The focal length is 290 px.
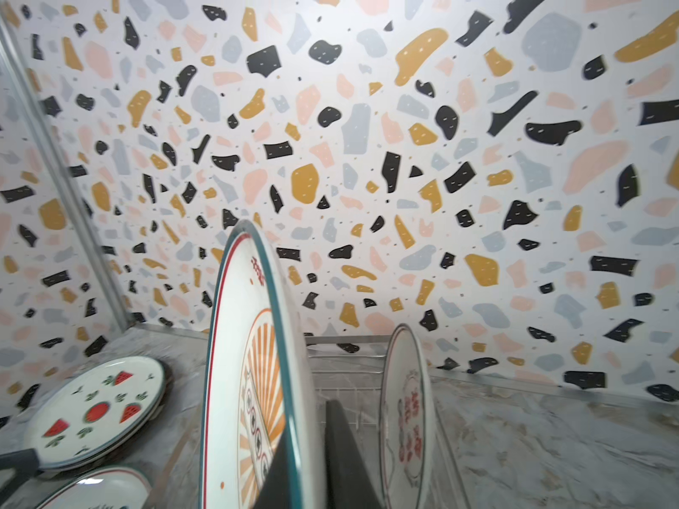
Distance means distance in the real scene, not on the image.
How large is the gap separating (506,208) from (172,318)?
777 mm

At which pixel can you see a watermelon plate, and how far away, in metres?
(100,405), 0.473 metres

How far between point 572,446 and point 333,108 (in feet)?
1.840

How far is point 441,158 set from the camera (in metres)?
0.435

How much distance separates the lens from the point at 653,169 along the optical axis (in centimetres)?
38.4

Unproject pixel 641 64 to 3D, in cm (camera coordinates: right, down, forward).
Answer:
(33.8, -20.1, 35.0)

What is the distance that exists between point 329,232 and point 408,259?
0.481ft

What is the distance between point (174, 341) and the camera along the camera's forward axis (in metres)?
0.666

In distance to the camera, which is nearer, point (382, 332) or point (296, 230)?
point (296, 230)

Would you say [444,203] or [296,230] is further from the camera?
[296,230]

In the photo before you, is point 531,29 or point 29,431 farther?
point 29,431

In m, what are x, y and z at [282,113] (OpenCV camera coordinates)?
(-0.095, -0.218, 0.462)

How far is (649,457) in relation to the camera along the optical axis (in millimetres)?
403

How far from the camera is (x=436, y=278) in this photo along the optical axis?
0.509 m

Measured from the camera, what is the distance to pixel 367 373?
1.805ft

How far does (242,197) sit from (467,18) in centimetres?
42.4

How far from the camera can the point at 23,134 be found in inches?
21.37

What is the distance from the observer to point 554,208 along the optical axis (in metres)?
0.426
